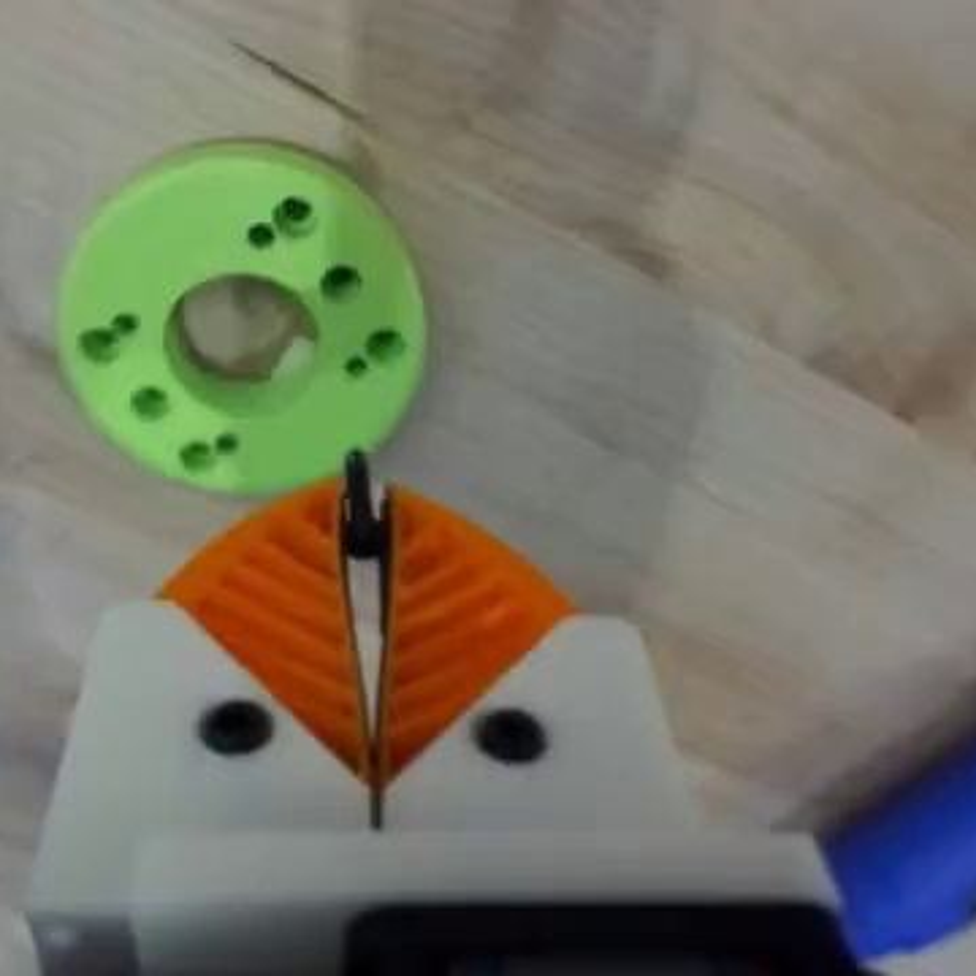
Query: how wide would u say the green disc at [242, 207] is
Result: Just about 86 mm.
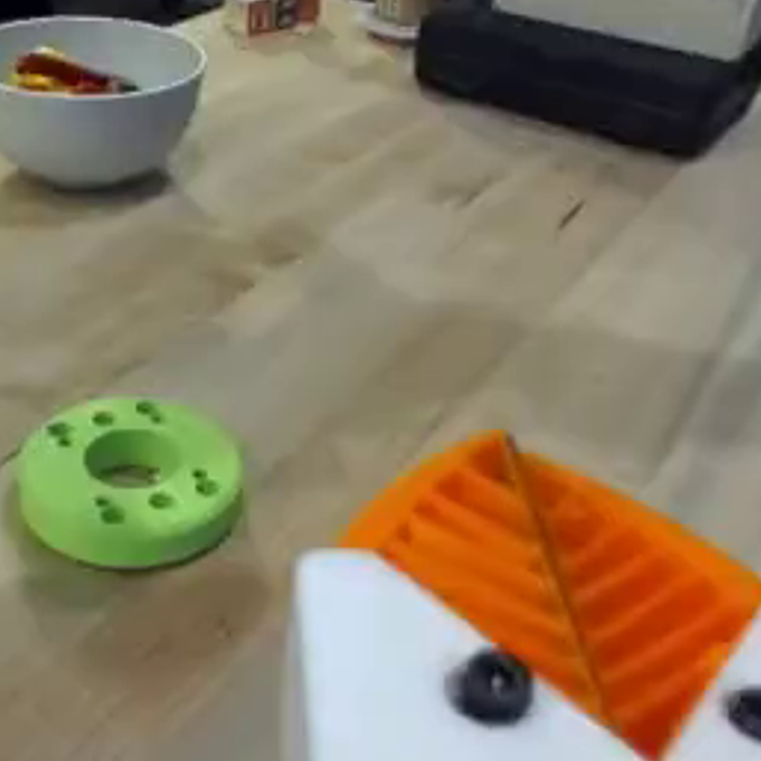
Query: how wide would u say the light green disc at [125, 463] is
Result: Just about 85 mm.
